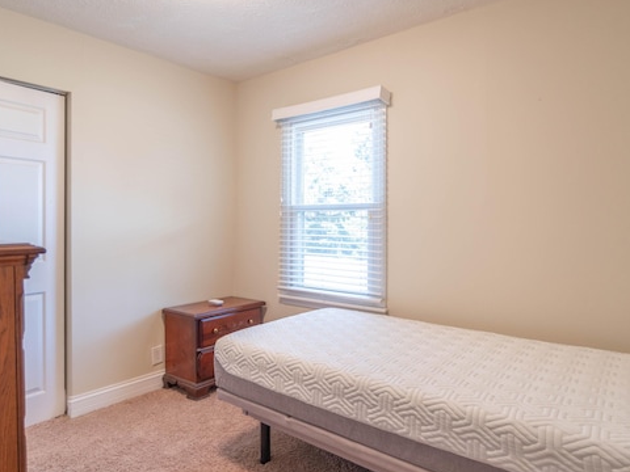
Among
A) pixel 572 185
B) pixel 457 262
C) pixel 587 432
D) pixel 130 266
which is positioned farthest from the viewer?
pixel 130 266

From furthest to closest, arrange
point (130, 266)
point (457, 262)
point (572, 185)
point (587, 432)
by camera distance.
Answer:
1. point (130, 266)
2. point (457, 262)
3. point (572, 185)
4. point (587, 432)

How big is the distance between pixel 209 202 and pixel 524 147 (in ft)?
7.79

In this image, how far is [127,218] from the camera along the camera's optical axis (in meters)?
2.79

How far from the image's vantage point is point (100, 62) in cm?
262

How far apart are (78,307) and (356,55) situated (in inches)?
98.6

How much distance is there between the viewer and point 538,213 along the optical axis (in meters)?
1.98

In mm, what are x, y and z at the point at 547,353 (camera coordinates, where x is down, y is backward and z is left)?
(517, -1666, -1028)

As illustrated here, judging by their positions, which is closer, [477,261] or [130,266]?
[477,261]

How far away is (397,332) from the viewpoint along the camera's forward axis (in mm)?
2029

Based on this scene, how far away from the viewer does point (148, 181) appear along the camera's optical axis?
2.88m

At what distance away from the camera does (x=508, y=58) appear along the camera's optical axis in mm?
2055

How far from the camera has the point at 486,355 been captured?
1.65 meters

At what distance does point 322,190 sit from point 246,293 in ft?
3.85

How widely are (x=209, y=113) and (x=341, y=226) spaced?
1.52 metres

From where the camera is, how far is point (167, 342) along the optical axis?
2954mm

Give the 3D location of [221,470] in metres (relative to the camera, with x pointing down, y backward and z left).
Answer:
(1.17, -1.94, 0.46)

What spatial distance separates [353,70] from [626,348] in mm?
2254

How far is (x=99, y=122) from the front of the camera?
2.62 metres

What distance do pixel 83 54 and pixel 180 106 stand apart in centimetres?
70

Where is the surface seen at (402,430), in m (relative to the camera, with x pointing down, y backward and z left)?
(0.67, -1.32, -0.30)

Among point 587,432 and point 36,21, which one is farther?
point 36,21

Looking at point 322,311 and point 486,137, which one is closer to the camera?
point 486,137
